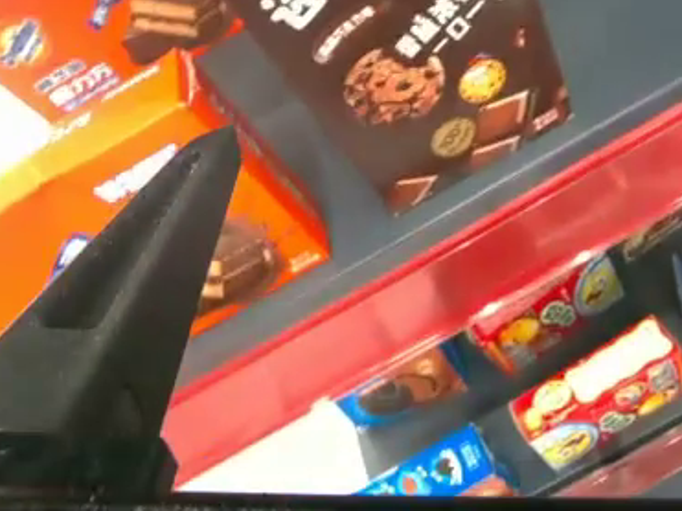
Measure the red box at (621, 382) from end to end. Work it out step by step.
Physical size ≈ 13.9 cm
Edge pixels: (528, 440), (678, 348)
Size in pixels = √((678 - 528)² + (440 - 348)²) = 176 px
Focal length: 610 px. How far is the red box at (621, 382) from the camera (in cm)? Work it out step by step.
Distance = focal length · physical size / size in pixels = 610 · 13.9 / 176 = 48.2 cm
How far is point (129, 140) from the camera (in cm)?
18.6
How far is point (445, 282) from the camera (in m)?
0.237
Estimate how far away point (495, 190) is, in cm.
23.5
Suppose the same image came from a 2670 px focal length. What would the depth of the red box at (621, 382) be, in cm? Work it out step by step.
Distance = focal length · physical size / size in pixels = 2670 · 13.9 / 176 = 210.9 cm
